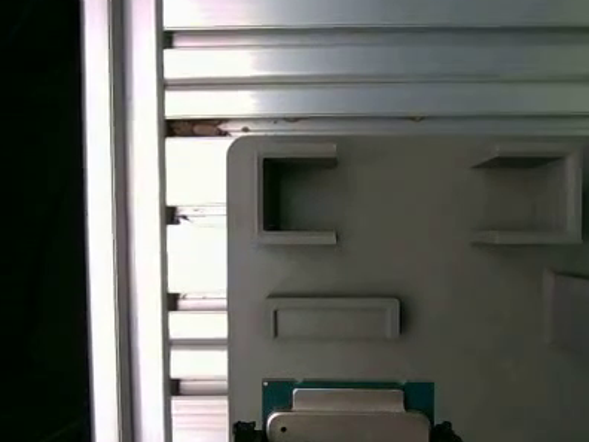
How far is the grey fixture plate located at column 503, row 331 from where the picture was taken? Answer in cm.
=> about 25.9 centimeters
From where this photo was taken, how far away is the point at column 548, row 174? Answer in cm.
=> about 24.0 centimeters
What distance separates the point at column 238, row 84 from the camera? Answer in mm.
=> about 273 millimeters
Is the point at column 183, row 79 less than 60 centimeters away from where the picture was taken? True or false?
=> true
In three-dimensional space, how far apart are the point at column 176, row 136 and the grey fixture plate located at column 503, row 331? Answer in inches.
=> about 6.8 inches
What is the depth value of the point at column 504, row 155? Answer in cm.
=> about 22.9 centimeters
